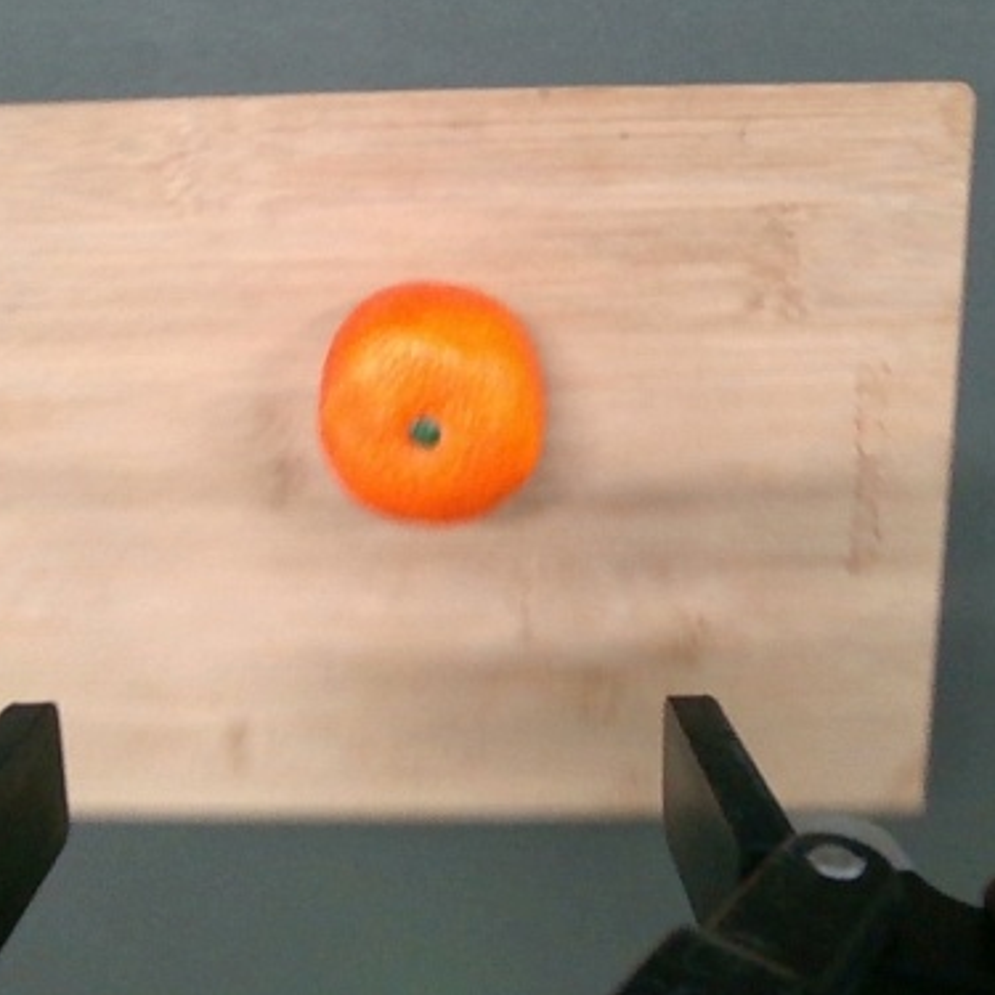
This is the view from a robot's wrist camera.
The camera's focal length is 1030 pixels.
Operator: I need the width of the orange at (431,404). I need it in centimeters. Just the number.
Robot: 6.2
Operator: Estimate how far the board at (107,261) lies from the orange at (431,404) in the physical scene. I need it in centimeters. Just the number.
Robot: 12.2
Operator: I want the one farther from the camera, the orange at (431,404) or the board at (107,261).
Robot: board
